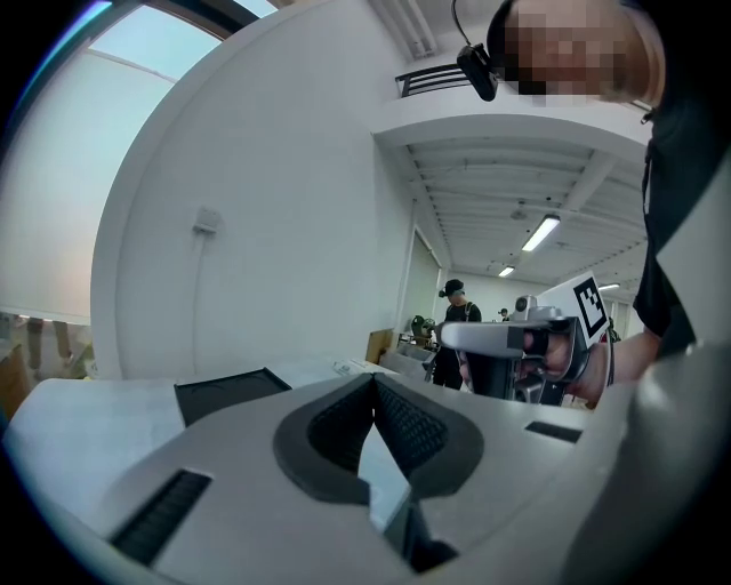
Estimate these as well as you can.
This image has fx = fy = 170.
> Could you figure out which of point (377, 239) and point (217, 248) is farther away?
point (377, 239)
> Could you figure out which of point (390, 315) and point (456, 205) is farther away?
point (456, 205)
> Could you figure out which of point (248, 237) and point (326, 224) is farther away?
point (326, 224)
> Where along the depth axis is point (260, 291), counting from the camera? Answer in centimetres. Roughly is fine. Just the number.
71
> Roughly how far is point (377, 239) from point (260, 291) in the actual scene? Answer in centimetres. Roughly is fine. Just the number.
111
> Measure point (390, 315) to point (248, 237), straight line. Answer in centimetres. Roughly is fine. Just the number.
169
